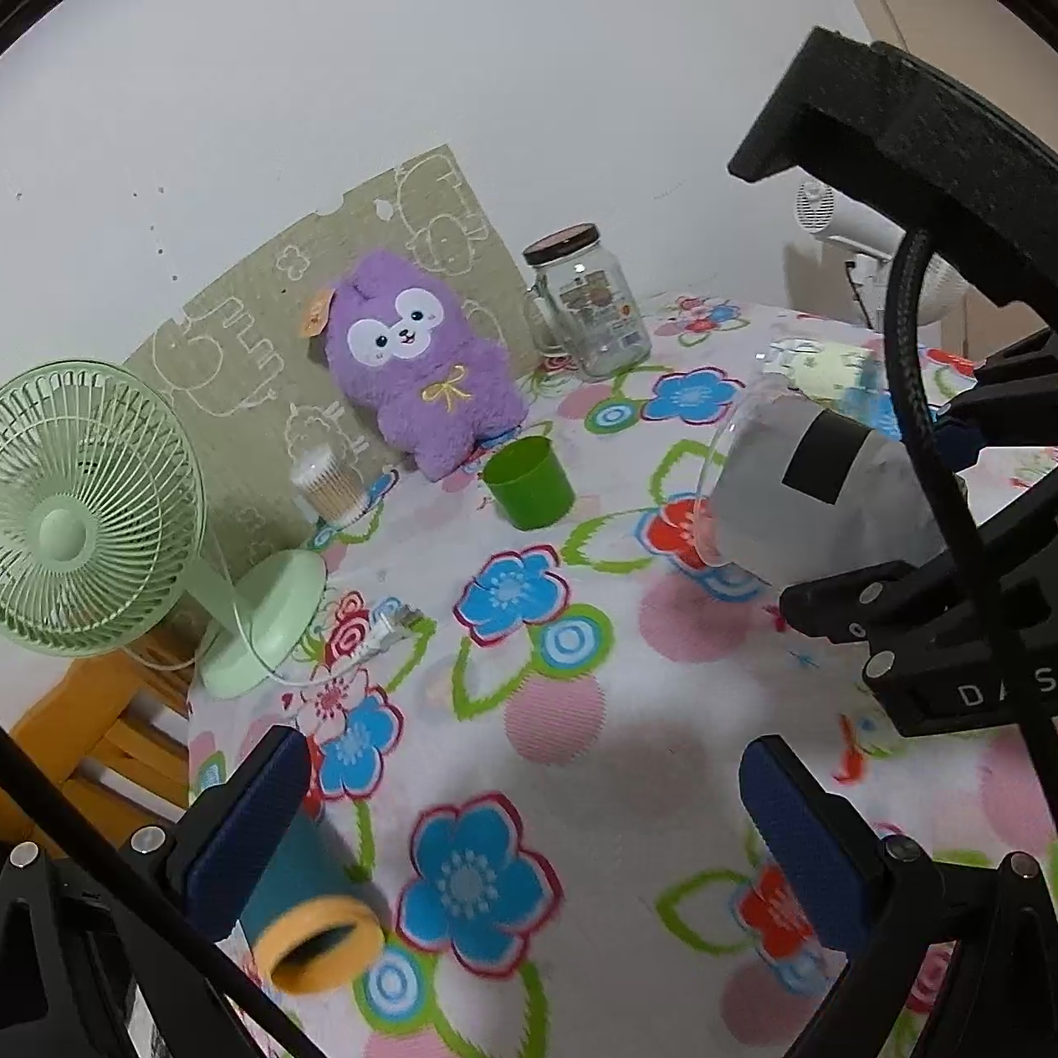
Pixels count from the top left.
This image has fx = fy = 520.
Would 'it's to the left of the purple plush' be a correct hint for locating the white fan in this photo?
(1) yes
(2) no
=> 2
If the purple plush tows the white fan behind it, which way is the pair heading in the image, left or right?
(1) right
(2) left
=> 2
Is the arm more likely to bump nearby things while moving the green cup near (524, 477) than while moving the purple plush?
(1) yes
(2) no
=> 2
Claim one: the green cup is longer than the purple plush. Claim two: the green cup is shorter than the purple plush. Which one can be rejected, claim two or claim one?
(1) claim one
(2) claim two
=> 1
